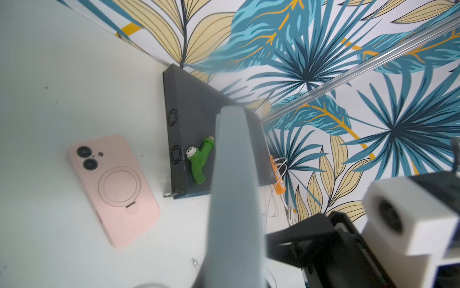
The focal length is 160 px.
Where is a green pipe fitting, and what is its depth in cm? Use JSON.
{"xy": [197, 156], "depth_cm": 31.1}
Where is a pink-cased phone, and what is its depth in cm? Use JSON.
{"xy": [103, 159], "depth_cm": 23.7}
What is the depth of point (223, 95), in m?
0.52
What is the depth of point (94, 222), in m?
0.21
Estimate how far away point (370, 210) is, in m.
0.10
